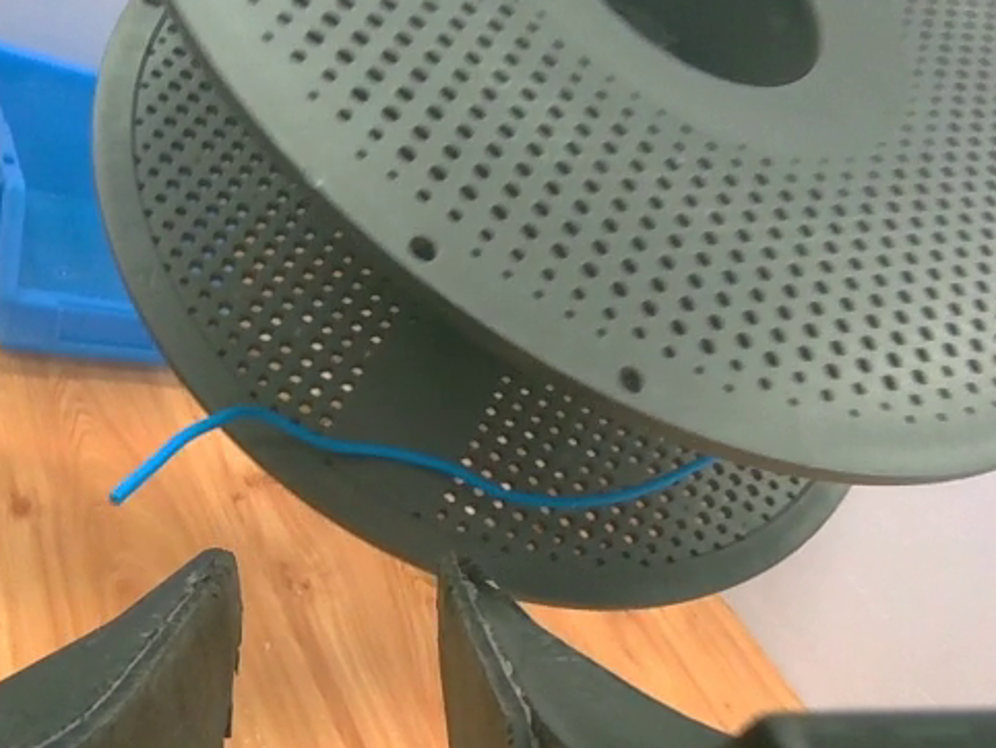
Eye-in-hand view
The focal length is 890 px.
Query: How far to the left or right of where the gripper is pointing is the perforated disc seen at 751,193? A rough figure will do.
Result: 6 cm to the right
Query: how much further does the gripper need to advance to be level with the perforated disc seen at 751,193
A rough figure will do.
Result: 3 cm
